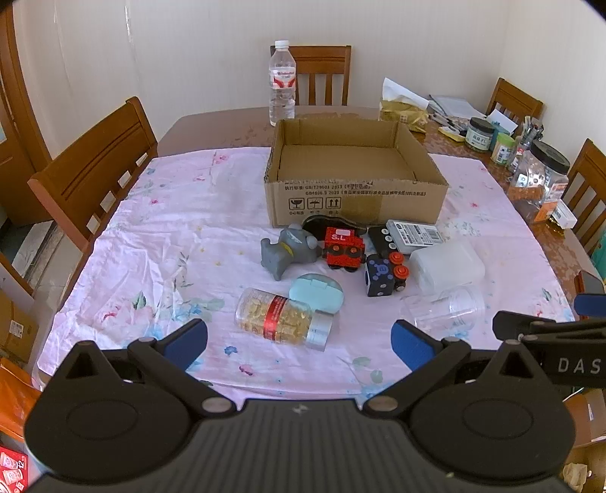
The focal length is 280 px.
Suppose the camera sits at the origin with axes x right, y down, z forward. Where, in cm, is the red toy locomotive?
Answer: (5.3, -0.7, 33.5)
